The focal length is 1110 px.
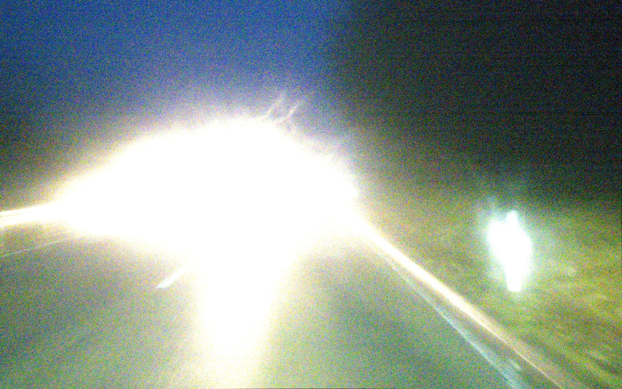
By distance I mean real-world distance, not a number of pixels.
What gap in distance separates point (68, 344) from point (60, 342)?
31 centimetres

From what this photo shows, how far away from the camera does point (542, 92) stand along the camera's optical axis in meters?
29.9

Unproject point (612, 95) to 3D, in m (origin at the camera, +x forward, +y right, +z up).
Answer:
(22.38, 6.12, 1.91)

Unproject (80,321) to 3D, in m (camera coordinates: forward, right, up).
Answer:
(11.40, -2.34, -1.34)

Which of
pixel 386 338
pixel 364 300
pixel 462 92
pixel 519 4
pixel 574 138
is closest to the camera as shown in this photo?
pixel 386 338

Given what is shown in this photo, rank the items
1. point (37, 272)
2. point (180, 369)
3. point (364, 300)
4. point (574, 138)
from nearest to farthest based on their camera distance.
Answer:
point (180, 369), point (364, 300), point (37, 272), point (574, 138)

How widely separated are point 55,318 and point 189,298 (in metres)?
2.25

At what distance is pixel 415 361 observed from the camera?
9314 millimetres

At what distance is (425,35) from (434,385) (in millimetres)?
36754

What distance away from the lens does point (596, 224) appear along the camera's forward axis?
15.7 m

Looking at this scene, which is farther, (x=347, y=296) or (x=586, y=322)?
(x=347, y=296)

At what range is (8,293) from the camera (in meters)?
14.0

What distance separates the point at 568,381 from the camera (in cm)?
806

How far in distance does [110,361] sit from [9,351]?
3.48ft

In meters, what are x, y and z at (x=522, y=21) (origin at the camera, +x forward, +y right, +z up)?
(29.95, 5.75, 4.52)

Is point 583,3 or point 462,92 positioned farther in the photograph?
point 462,92

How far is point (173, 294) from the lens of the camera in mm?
13996

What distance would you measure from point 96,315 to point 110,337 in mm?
1673

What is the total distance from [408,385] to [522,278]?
5.17m

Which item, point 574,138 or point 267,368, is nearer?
point 267,368

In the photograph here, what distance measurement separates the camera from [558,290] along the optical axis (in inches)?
496

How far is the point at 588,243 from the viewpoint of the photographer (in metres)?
14.1

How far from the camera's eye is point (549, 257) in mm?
14925
